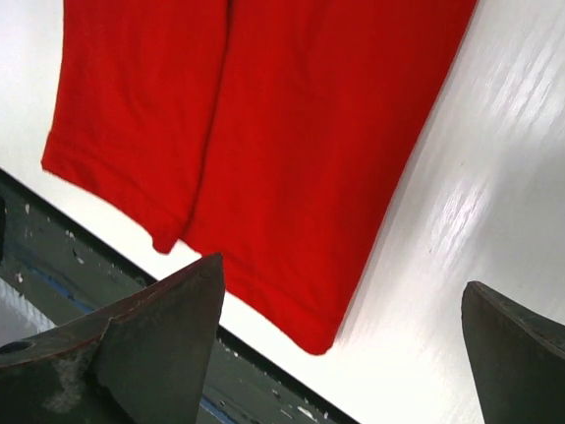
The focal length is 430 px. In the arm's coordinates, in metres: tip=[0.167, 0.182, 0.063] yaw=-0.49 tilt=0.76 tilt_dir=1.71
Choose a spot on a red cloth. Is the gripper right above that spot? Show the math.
Red cloth: at (244, 107)
Spot straight below the gripper: (397, 245)
Error right in the image ≈ -0.080 m
Error up in the image ≈ 0.061 m
Image right, in the arm's axes = (cos(yaw), sin(yaw)) = (cos(-0.49), sin(-0.49)) = (0.882, -0.471)
Image up, in the arm's axes = (-sin(yaw), cos(yaw)) = (0.471, 0.882)
Move = error right * image right + error up * image up = -0.080 * (0.882, -0.471) + 0.061 * (0.471, 0.882) = (-0.042, 0.091) m
Goal = tip + move = (0.167, 0.182) + (-0.042, 0.091) = (0.125, 0.273) m
Length of the move = sqrt((-0.042)^2 + 0.091^2) = 0.100 m
Lined up (within 0.02 m)? 0.100 >= 0.02, so no
